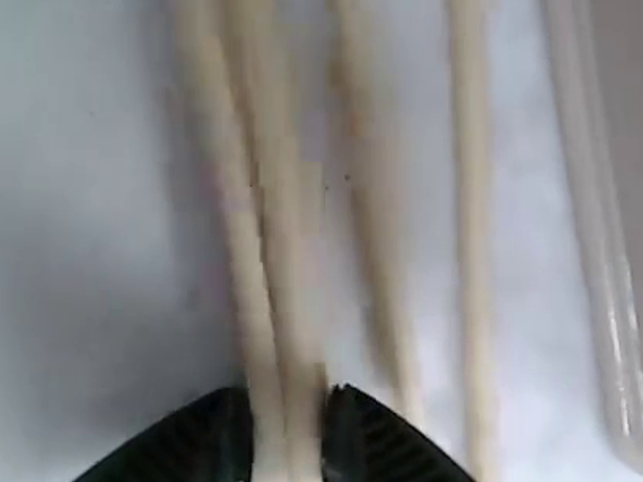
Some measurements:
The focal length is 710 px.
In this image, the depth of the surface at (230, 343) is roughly 13.9 cm.
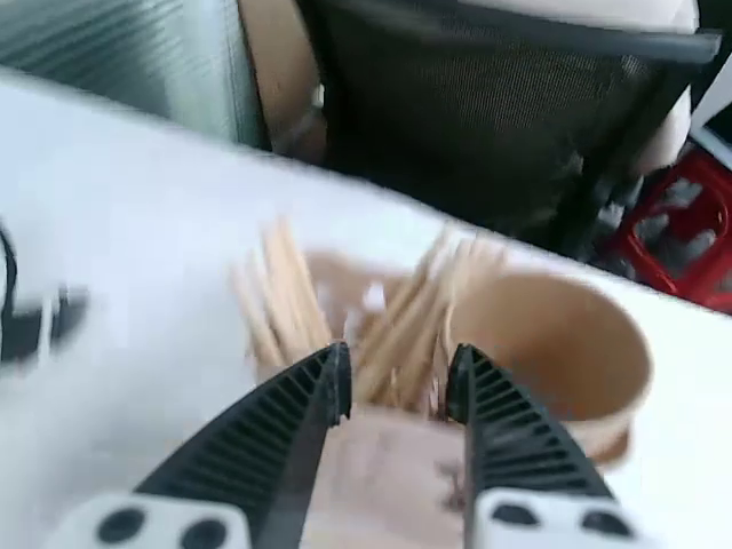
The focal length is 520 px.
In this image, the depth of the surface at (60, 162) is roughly 52.4 cm.
